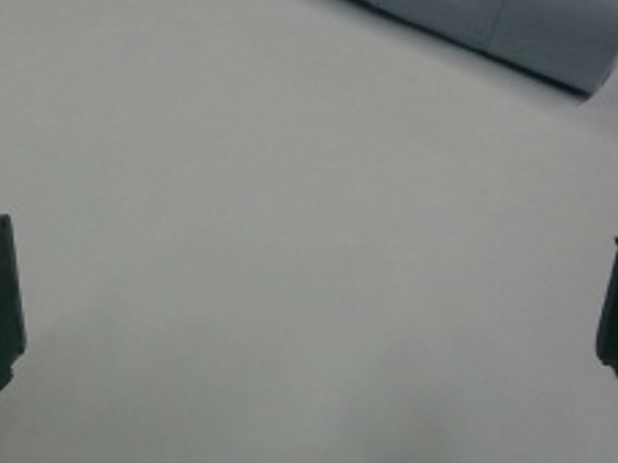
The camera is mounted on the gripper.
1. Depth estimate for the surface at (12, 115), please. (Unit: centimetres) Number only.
22.0
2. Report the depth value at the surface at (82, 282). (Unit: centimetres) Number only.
17.3
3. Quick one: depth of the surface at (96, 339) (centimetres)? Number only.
16.1
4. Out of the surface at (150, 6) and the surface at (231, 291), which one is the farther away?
surface at (150, 6)
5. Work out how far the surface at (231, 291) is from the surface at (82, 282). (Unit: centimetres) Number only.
4.5
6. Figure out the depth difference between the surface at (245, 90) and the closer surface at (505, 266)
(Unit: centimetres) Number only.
4.8
